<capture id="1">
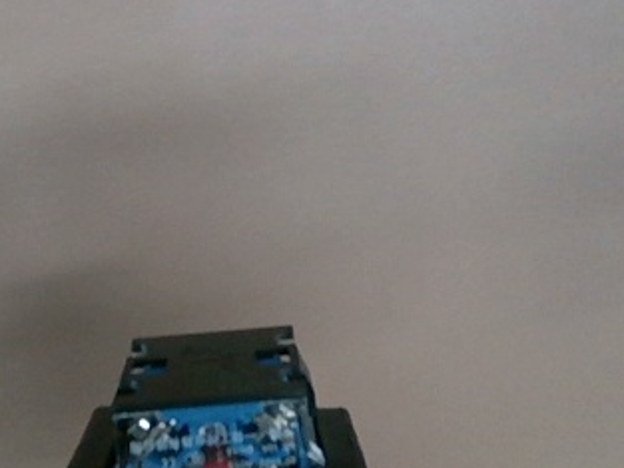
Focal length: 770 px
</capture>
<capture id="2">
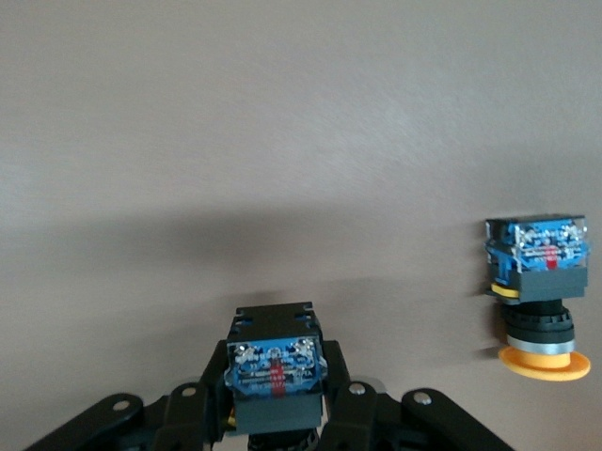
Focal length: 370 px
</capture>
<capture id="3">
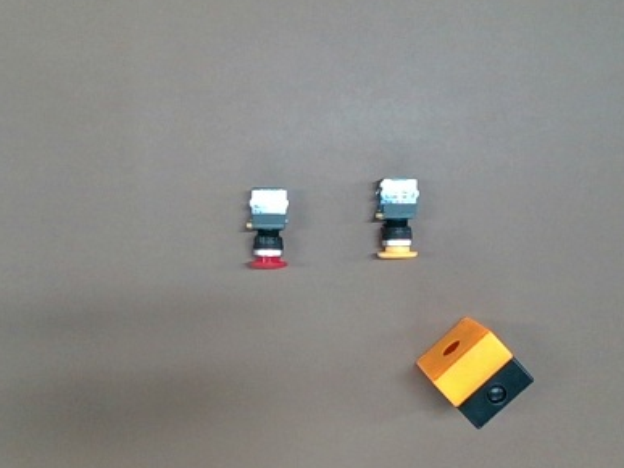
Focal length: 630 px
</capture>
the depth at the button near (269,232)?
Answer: 0.616 m
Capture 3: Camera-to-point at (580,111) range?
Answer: 0.642 m
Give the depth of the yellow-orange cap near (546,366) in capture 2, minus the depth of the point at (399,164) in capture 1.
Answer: -0.150 m
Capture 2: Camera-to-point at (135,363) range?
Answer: 0.198 m
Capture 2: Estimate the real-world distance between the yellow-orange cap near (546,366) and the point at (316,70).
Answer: 0.183 m
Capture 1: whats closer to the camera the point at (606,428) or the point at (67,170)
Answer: The point at (67,170)
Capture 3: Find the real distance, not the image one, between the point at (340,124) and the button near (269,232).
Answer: 0.127 m
